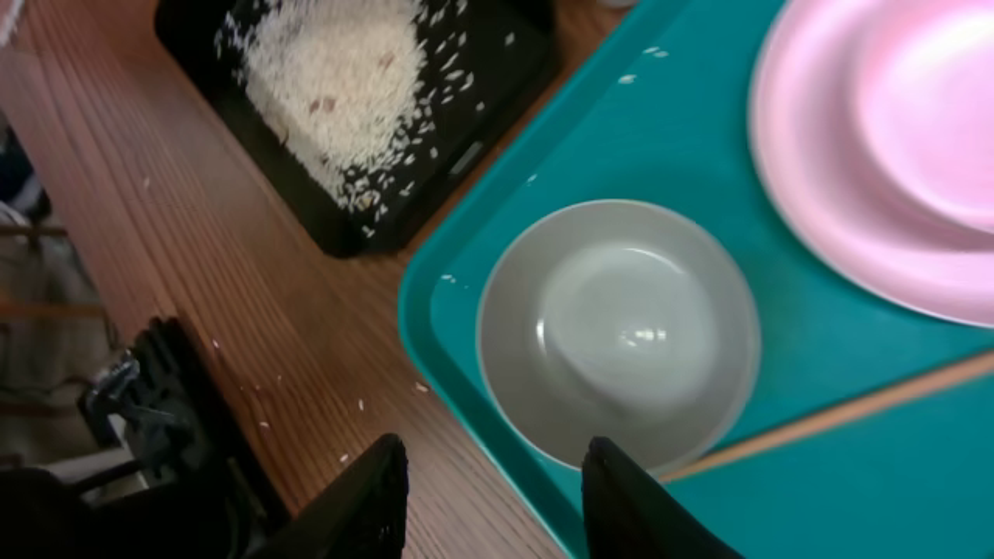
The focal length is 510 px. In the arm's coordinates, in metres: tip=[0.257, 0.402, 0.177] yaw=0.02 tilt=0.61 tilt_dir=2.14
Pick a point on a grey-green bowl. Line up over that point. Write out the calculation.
Grey-green bowl: at (618, 336)
Spot straight below the gripper: (611, 372)
Gap right in the picture ≈ 0.003 m
Gap up in the picture ≈ 0.018 m
Picture right, in the arm's axes = (cos(yaw), sin(yaw)) = (cos(0.02), sin(0.02)) = (1.000, 0.020)
Picture up, in the arm's axes = (-sin(yaw), cos(yaw)) = (-0.020, 1.000)
Move = gap right × picture right + gap up × picture up = 0.003 × (1.000, 0.020) + 0.018 × (-0.020, 1.000) = (0.003, 0.018) m
Goal = tip + move = (0.257, 0.402) + (0.003, 0.018) = (0.260, 0.420) m
Length of the move = √(0.003² + 0.018²) = 0.018 m
Lined up already (within 0.02 m)? 0.018 < 0.02, so yes
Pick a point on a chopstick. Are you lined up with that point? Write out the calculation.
Chopstick: at (870, 399)
Spot straight below the gripper: (611, 372)
Gap right in the picture ≈ 0.113 m
Gap up in the picture ≈ -0.007 m
Picture right, in the arm's axes = (cos(yaw), sin(yaw)) = (cos(0.02), sin(0.02)) = (1.000, 0.020)
Picture up, in the arm's axes = (-sin(yaw), cos(yaw)) = (-0.020, 1.000)
Move = gap right × picture right + gap up × picture up = 0.113 × (1.000, 0.020) + (-0.007) × (-0.020, 1.000) = (0.113, -0.005) m
Goal = tip + move = (0.257, 0.402) + (0.113, -0.005) = (0.370, 0.397) m
Length of the move = √(0.113² + (-0.005)²) = 0.113 m
Lined up (within 0.02 m)? 0.113 ≥ 0.02, so no
